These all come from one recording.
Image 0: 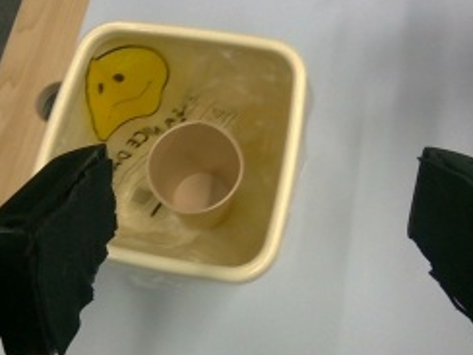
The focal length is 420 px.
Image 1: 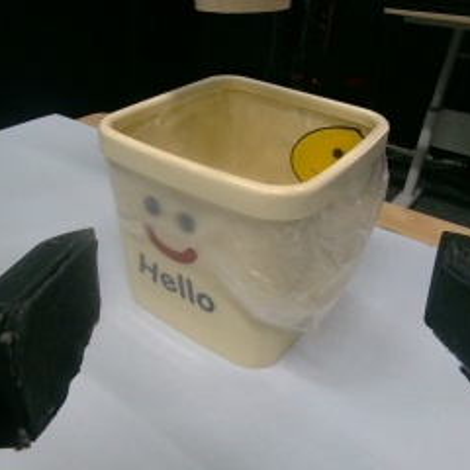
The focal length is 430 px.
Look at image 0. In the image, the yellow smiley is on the left.
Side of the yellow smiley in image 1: right.
